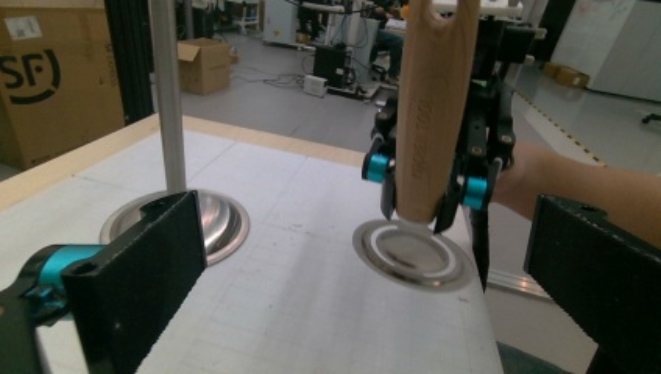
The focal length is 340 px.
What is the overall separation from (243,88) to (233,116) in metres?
0.700

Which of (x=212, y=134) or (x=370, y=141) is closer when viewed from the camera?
(x=212, y=134)

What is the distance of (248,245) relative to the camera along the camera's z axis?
35.9 centimetres

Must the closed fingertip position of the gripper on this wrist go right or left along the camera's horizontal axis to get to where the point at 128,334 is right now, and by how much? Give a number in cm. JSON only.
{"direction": "left", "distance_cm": 4.6}

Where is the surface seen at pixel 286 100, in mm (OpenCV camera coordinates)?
(-369, -710, 2782)

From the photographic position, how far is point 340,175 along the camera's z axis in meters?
0.523

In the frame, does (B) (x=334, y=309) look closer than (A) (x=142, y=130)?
Yes

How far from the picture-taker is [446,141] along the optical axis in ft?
0.441

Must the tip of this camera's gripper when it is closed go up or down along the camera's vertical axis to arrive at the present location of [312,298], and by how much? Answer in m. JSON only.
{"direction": "down", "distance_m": 0.095}

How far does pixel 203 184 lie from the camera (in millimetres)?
446

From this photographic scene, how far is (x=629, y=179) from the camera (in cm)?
31.5

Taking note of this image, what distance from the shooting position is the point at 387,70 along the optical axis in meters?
3.923

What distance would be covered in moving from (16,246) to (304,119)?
7.360 feet

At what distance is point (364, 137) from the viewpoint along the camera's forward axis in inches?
91.63

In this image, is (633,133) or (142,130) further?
(633,133)

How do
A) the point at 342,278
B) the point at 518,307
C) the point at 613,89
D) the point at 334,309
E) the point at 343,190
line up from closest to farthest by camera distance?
1. the point at 334,309
2. the point at 342,278
3. the point at 343,190
4. the point at 518,307
5. the point at 613,89

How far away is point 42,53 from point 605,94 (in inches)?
249.06

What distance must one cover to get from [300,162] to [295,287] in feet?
0.850

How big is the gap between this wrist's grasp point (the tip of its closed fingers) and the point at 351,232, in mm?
295

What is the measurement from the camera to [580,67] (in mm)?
4798

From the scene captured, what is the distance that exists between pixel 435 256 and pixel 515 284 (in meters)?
1.105

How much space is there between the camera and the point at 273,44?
4763 millimetres

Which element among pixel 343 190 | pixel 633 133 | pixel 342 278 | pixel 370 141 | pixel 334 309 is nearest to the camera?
pixel 334 309

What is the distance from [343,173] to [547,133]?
310.3cm

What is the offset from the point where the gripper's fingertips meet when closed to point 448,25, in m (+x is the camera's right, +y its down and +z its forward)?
(0.028, -0.059, -0.007)

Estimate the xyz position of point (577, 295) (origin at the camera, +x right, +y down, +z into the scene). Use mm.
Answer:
(53, 23, 73)

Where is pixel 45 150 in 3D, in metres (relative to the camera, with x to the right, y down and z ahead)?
(-1.281, -0.164, 1.509)
